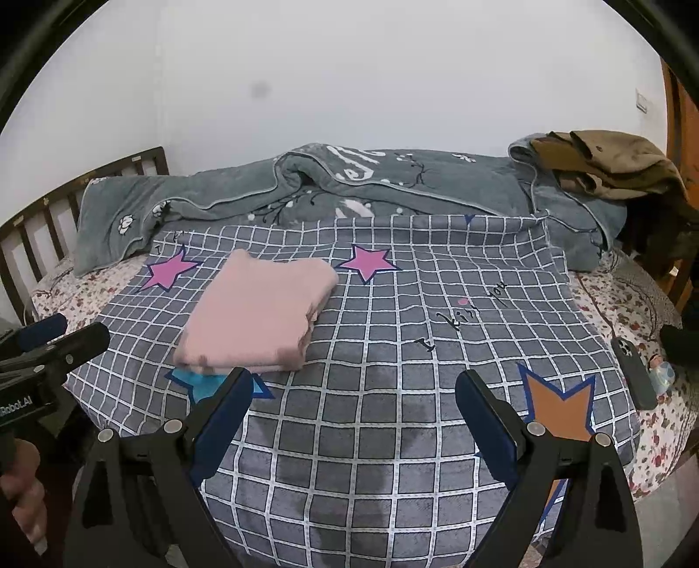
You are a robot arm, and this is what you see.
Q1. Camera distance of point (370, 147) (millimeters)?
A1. I'd say 866 mm.

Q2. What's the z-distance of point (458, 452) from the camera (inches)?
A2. 8.9 in or so.

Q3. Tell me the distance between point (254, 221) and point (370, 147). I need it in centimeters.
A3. They're about 52.1 cm apart.

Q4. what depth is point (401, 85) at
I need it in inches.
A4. That's 28.0 in.

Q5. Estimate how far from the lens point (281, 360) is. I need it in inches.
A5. About 10.9 in.

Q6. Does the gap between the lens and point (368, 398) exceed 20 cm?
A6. Yes

